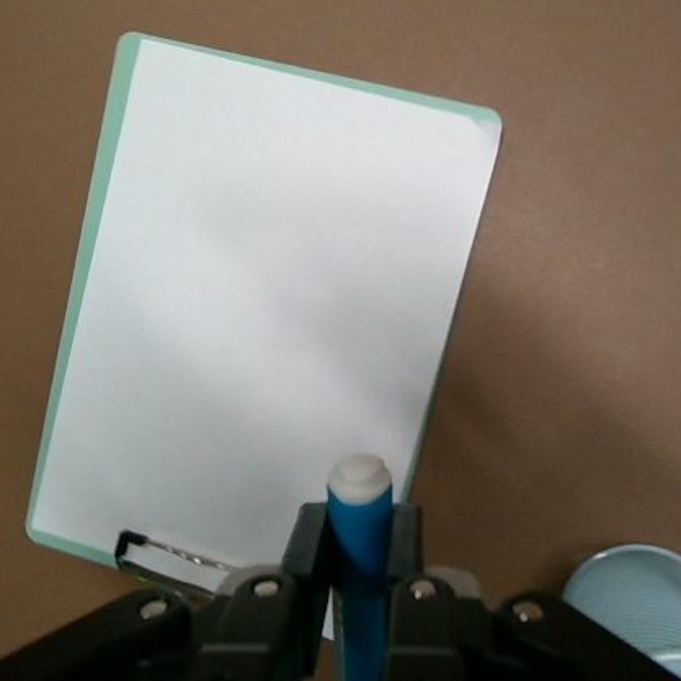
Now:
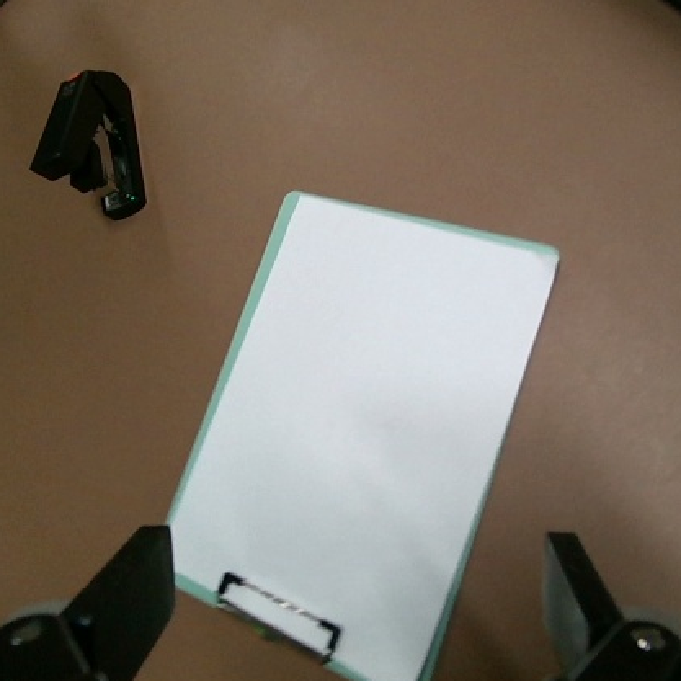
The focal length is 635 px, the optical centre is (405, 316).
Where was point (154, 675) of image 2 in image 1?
hidden
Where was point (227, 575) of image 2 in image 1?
[125, 535]
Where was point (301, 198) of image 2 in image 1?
[143, 42]
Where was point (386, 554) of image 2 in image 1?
[314, 494]
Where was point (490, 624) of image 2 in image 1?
[440, 555]
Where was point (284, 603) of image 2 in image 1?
[199, 559]
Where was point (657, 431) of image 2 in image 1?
[621, 335]
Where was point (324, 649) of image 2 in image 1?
hidden
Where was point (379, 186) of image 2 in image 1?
[255, 24]
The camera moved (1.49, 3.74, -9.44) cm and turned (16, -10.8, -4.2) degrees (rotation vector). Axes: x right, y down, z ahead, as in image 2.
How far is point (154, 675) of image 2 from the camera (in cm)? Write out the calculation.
Match in image 1: hidden, so can't triangulate
Estimated depth ≈ 44.8 cm
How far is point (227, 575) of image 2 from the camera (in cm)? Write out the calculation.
Match in image 1: (125, 535)
Lens distortion: small
Without the rotation = (125, 535) rotated by (-16, 10.8, 4.2) degrees = (208, 716)
Parallax in y = 716 − 575 = 141 px
Pixels from centre = 716 − 316 = 400 px
Depth = (focal length × move down − pixels from centre × move ahead) ÷ parallax = (635 × 3.74 − 400 × (-9.44)) ÷ 141 = (2374.9 − (-3776)) ÷ 141 = 6150.9 ÷ 141 = 43.6 cm
